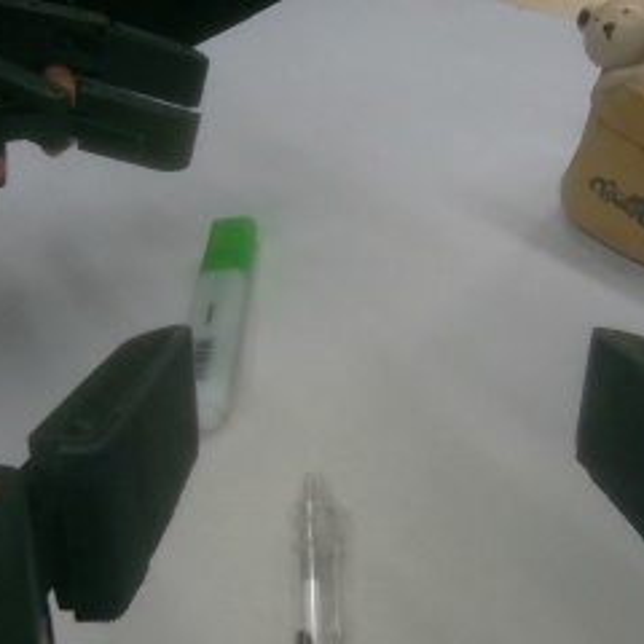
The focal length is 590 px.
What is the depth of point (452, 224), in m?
0.30
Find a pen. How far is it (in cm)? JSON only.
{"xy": [229, 248], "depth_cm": 29.2}
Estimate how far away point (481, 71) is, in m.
0.39
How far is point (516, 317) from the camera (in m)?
0.25
